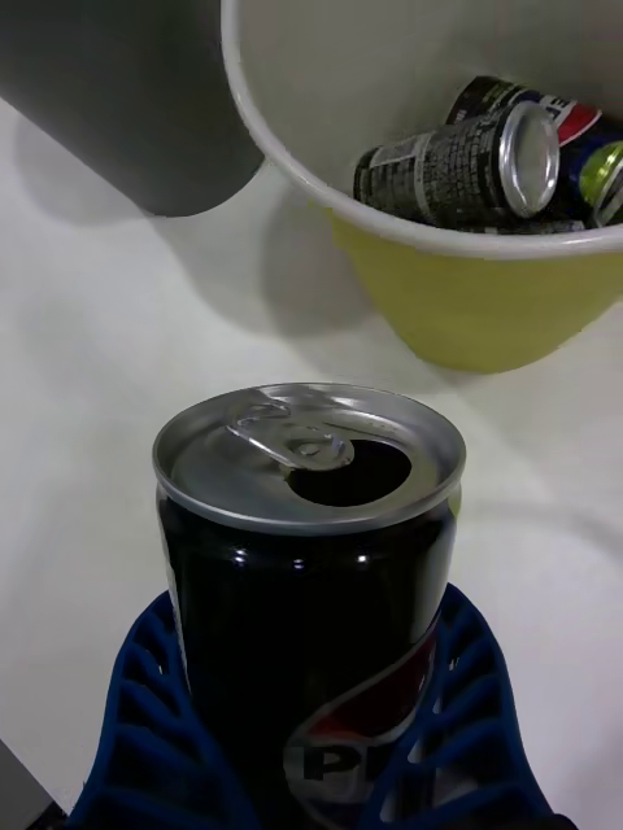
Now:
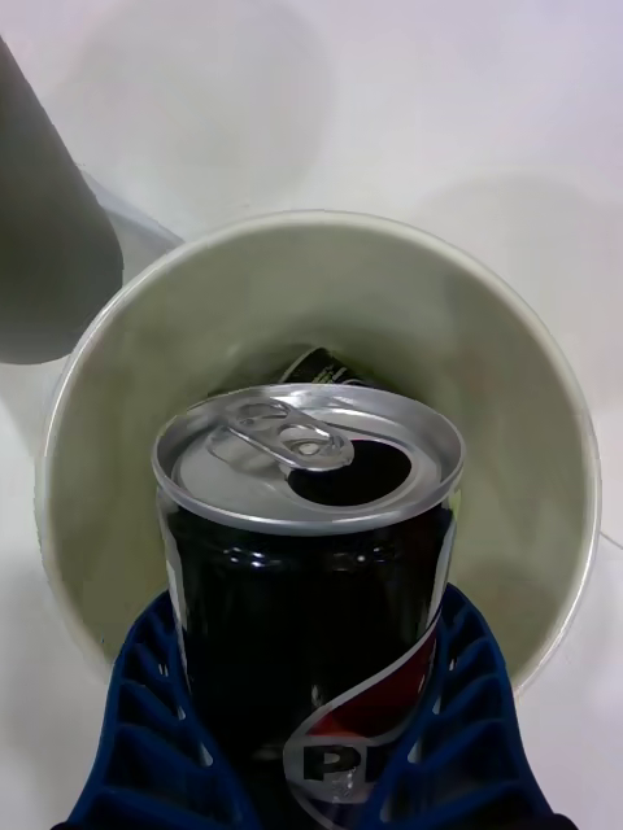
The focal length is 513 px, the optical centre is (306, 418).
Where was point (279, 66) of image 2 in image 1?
out of view
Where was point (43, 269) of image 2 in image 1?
[207, 36]
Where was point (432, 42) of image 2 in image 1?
out of view
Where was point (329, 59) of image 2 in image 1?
out of view
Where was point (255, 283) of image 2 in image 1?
out of view
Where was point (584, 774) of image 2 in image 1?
out of view
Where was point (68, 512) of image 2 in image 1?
[249, 67]
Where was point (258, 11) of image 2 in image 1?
out of view
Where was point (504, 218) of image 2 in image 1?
out of view
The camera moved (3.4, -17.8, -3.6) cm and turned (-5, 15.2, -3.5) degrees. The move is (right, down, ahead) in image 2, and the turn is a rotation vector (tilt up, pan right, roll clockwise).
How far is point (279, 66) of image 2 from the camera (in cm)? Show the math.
Same point in image 1: out of view, so can't triangulate
Estimated depth ~ 44.8 cm
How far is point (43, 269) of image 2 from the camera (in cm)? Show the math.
Same point in image 1: (207, 36)
Lens distortion: too large to triangulate
Estimated depth ~ 30.0 cm
